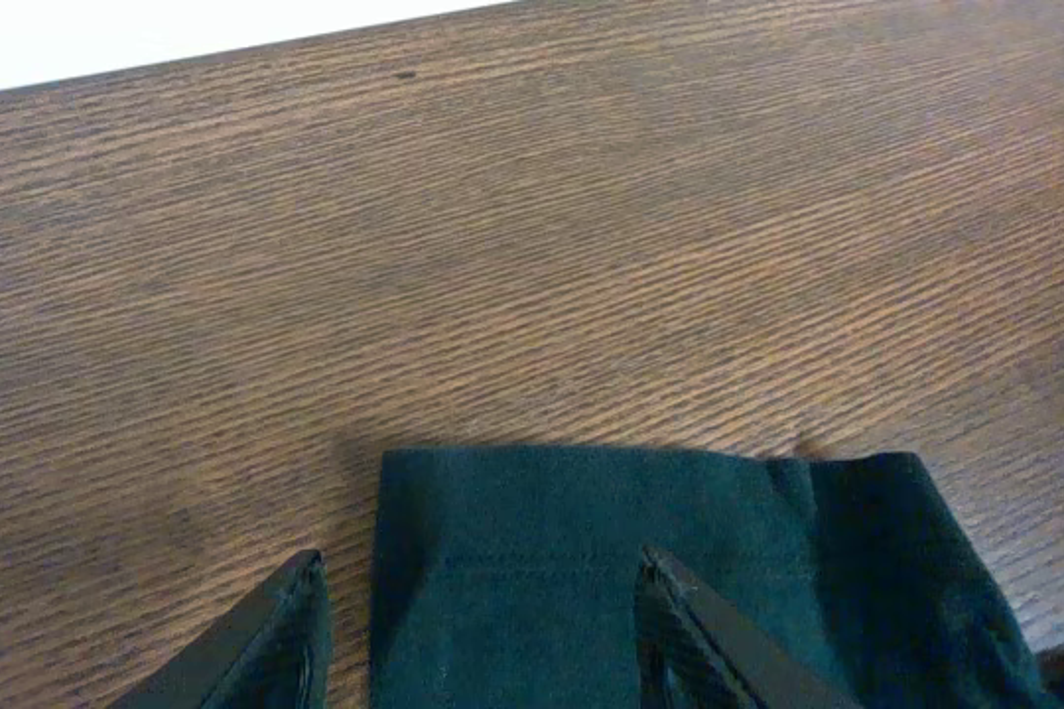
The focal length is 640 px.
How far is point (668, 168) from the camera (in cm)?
17.7
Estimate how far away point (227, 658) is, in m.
0.061
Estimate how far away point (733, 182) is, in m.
0.180
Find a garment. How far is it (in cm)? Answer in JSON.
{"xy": [824, 542], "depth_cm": 14.3}
